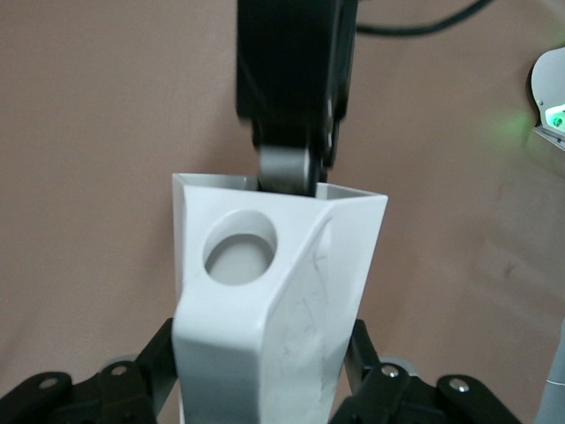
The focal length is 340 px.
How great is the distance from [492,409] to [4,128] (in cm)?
56.6

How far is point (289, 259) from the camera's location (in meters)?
0.115

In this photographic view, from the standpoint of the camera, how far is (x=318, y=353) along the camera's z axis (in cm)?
14.3

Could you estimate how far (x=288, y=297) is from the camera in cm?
11.7

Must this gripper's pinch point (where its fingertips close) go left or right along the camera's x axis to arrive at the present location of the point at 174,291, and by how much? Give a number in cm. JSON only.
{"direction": "left", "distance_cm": 14.5}

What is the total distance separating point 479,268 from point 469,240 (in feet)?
0.179

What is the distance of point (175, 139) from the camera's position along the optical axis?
48.8 centimetres

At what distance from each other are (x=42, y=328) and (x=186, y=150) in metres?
0.298

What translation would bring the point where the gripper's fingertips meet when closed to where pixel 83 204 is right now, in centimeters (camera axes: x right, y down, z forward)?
(-26.0, -7.7, 29.1)

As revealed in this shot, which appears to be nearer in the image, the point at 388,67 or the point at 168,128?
the point at 168,128

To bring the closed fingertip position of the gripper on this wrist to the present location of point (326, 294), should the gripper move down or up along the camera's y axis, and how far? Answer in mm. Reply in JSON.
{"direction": "up", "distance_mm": 31}

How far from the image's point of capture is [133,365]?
0.115 m

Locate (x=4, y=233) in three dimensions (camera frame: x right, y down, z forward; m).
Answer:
(-0.357, 0.023, 0.432)

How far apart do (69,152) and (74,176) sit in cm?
3.3

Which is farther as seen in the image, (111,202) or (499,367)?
(499,367)

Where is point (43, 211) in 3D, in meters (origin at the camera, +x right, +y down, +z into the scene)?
(-0.316, -0.006, 0.443)

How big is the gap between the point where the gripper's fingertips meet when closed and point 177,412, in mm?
399

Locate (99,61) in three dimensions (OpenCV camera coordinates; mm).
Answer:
(-257, -213, 468)

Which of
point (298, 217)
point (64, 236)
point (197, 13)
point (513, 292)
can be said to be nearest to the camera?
point (298, 217)

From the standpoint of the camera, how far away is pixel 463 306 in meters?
0.593

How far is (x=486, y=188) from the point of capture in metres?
0.616

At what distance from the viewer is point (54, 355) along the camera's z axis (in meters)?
0.439

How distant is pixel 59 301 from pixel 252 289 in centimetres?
44.7

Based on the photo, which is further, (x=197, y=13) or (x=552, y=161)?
(x=552, y=161)

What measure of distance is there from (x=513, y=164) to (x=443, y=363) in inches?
15.15

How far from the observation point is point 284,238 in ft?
0.384

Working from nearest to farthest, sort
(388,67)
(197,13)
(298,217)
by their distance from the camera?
(298,217), (197,13), (388,67)
